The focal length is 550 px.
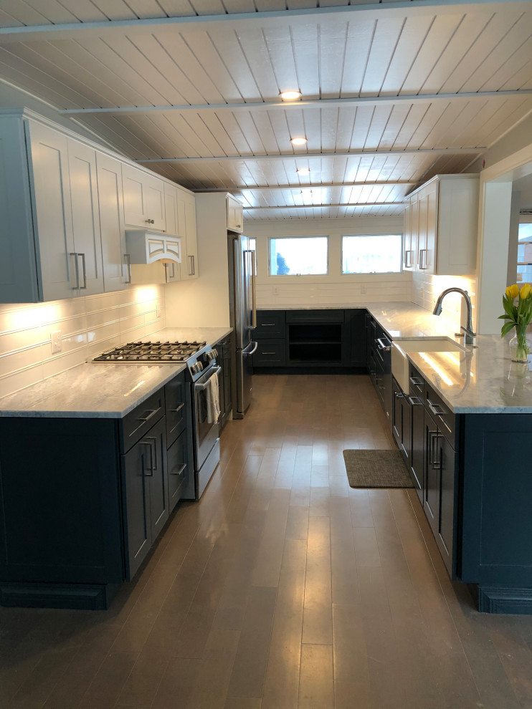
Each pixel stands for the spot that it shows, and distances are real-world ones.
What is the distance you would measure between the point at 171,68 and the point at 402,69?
118cm

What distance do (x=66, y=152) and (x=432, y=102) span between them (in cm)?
213

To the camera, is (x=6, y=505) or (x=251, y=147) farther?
(x=251, y=147)

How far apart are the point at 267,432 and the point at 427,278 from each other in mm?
2941

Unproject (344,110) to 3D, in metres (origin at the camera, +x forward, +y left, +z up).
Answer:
(3.47, -0.50, 1.54)

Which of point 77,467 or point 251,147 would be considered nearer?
point 77,467

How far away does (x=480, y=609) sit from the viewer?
2.35 m

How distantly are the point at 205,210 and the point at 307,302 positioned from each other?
3.07 metres

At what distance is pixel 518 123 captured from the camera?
11.7ft

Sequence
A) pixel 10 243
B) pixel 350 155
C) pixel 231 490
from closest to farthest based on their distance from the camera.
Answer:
pixel 10 243, pixel 231 490, pixel 350 155

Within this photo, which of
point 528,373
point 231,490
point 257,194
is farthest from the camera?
point 257,194

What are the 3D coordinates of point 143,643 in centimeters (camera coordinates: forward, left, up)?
(219, 49, -115)

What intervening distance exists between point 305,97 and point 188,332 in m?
2.33

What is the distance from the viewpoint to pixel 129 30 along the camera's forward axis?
2326mm

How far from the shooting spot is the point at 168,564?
280 cm

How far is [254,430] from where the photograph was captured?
5.08 metres

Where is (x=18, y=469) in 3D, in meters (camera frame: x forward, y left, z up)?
(2.38, 1.07, -0.50)

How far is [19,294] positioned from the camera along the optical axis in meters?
2.35

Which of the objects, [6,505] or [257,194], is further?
[257,194]

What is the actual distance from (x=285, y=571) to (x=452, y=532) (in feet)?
2.73

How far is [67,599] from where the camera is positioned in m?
2.46

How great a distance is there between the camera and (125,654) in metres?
2.12

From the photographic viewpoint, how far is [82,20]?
2.27 m
